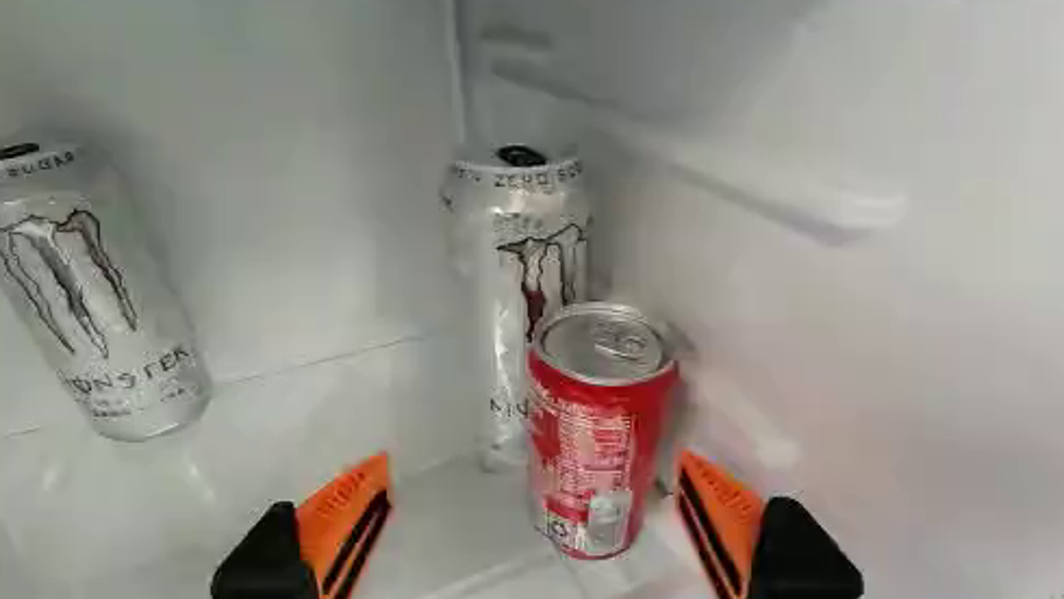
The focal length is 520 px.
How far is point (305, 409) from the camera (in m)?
0.38
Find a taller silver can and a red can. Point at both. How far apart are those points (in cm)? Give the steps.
Taller silver can: pixel (513, 276), depth ≈ 21.0 cm
Red can: pixel (596, 430), depth ≈ 18.1 cm
Gap in the image plane ≈ 6.6 cm
Depth gap = 21.0 - 18.1 = 2.9 cm
Distance = √(gap in the image plane² + depth gap²) = √(6.6² + 2.9²) = 7.2 cm
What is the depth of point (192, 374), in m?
0.30
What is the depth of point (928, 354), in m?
0.13
